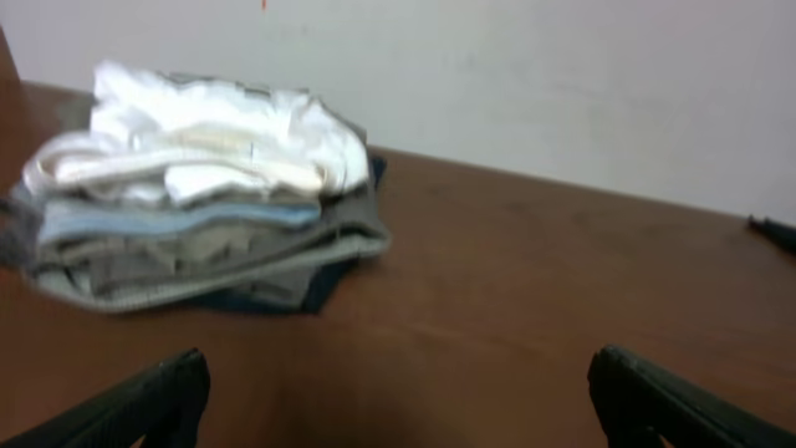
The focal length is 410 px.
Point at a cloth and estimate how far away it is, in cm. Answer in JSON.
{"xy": [197, 138], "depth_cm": 31.8}
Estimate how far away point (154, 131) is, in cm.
33.7
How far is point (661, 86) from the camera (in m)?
0.549
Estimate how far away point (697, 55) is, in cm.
52.4
